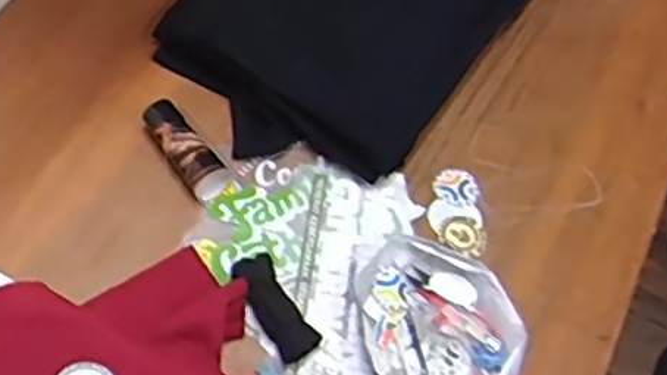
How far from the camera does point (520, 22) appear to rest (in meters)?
1.212

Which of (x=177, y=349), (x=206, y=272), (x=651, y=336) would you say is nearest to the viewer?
(x=177, y=349)

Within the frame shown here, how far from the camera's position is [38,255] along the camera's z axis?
3.127 ft

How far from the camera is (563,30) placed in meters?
1.222

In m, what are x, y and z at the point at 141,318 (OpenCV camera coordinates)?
(-0.207, 0.142, 0.875)

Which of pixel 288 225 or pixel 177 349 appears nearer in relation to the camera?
pixel 177 349

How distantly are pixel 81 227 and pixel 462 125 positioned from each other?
0.502 metres

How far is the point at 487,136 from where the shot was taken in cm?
109.1

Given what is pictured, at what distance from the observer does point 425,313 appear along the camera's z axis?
950 mm

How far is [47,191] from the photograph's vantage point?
997 mm

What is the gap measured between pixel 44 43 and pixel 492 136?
62.2 cm

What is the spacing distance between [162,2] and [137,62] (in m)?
0.128

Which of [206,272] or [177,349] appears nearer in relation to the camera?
[177,349]

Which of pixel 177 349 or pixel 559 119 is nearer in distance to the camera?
pixel 177 349

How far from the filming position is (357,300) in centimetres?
95.5

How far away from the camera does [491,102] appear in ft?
3.699

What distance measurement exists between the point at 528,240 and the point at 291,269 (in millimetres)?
294

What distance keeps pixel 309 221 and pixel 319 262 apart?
53 mm

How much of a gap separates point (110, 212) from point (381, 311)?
1.132ft

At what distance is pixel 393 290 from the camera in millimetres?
957

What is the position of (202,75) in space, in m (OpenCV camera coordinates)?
(-0.177, -0.150, 1.089)

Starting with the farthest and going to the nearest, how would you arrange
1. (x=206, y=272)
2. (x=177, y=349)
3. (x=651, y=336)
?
(x=651, y=336) > (x=206, y=272) > (x=177, y=349)

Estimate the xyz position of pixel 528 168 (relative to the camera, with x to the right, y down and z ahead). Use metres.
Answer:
(0.243, -0.025, 1.078)
